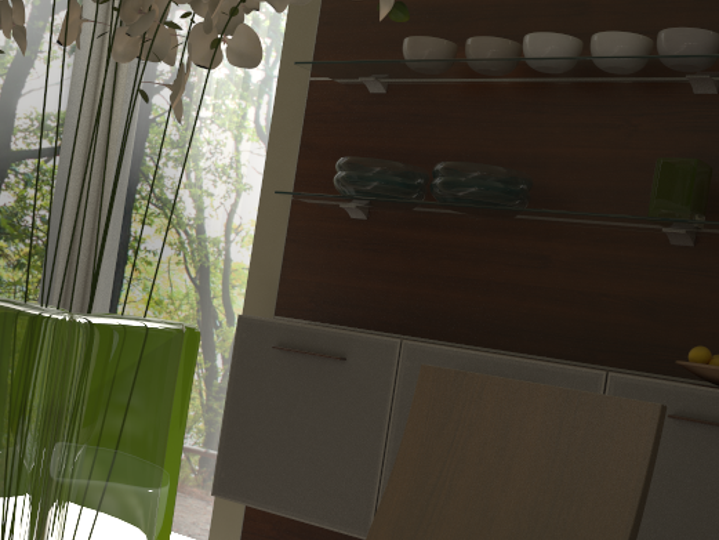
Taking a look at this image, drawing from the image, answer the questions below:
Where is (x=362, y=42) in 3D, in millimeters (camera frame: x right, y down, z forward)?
(7, -741, 4042)

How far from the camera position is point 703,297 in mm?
3268

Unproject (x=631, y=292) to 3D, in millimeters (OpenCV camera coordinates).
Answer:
(742, 62, 3386)

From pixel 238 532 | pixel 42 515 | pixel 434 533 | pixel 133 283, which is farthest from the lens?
pixel 133 283

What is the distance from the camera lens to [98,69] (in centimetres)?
493

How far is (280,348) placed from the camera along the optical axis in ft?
11.8

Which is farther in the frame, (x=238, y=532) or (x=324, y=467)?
(x=238, y=532)

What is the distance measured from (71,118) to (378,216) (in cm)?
159

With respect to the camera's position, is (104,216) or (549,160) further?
(104,216)

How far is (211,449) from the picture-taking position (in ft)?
14.5

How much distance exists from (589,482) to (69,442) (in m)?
0.98

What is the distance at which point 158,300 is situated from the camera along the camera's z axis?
4.68 m

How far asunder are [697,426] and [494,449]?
4.64 ft

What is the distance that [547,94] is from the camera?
362 centimetres

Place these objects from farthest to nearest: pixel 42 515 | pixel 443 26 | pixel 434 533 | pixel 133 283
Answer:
pixel 133 283 > pixel 443 26 > pixel 434 533 > pixel 42 515

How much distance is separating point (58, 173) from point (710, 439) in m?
2.92

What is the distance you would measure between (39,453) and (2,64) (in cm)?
418

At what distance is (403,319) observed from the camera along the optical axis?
12.5 ft

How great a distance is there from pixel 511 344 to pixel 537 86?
76cm

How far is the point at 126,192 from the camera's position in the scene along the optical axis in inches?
191

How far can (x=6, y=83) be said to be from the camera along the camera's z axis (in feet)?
15.1

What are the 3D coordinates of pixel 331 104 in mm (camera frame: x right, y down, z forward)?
(-93, -547, 4084)

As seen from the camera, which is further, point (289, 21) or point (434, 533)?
point (289, 21)
